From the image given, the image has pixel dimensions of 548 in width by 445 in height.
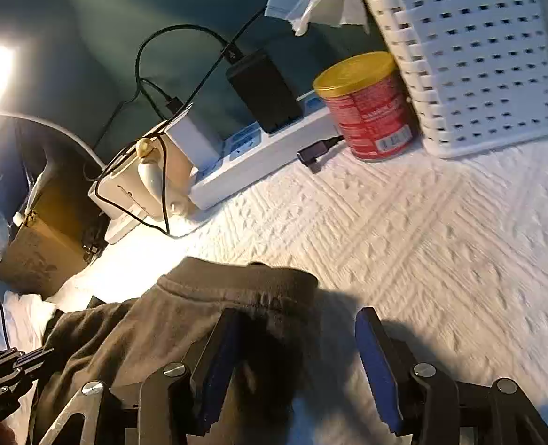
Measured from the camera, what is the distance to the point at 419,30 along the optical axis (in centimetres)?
10.2

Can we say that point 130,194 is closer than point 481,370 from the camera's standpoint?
No

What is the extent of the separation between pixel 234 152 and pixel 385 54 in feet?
0.514

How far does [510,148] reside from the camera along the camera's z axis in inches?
5.01

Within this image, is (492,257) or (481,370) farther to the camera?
(492,257)

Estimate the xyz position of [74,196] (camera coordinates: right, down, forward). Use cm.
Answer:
(-33.5, -4.7, 40.2)

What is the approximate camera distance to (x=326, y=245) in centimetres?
16.5

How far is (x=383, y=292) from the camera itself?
0.125 metres

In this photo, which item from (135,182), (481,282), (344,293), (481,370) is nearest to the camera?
(481,370)

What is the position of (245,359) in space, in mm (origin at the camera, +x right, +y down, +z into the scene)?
(-13, 59, 116)

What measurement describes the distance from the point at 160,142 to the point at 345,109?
0.172m

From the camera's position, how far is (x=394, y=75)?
0.149 metres

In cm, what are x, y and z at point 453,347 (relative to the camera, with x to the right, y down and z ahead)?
(7.0, 4.9, 9.0)

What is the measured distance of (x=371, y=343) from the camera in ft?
0.291

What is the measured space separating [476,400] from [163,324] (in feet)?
0.495

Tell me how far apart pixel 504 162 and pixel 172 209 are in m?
0.266

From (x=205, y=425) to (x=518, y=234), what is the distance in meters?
0.146

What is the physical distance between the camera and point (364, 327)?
98 mm

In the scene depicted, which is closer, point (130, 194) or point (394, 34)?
point (394, 34)

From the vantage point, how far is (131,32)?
0.212 m

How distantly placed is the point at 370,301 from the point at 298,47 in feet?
0.666

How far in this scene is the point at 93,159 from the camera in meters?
0.379

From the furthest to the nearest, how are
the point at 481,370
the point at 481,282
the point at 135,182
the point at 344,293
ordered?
1. the point at 135,182
2. the point at 344,293
3. the point at 481,282
4. the point at 481,370
